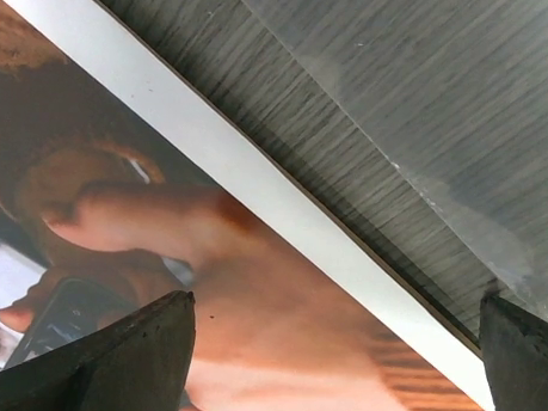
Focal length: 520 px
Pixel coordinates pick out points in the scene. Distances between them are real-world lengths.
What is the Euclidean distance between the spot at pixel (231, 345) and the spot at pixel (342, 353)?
4.0cm
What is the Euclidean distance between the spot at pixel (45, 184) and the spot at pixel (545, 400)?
14.1cm
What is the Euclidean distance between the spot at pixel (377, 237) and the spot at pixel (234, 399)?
10.7cm
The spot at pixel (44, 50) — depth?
12.8cm
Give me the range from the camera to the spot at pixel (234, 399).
20.6cm
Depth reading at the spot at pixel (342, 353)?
16.7cm
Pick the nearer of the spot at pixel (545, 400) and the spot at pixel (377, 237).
the spot at pixel (545, 400)
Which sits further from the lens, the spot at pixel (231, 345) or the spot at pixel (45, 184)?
the spot at pixel (231, 345)
